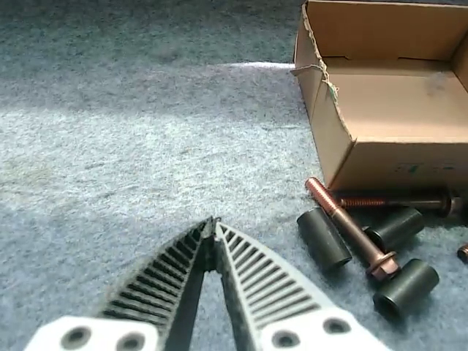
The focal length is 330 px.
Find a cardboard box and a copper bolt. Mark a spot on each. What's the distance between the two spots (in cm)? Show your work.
Cardboard box: at (381, 71), depth ≈ 29.7 cm
Copper bolt: at (384, 266), depth ≈ 18.0 cm
Difference across the image ≈ 15.1 cm
Depth difference = 29.7 - 18.0 = 11.7 cm
Distance = sqrt(difference across the image^2 + depth difference^2) = sqrt(15.1^2 + 11.7^2) = 19.1 cm
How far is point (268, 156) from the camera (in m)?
0.237
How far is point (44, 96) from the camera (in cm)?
26.1
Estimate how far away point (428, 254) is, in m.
0.201
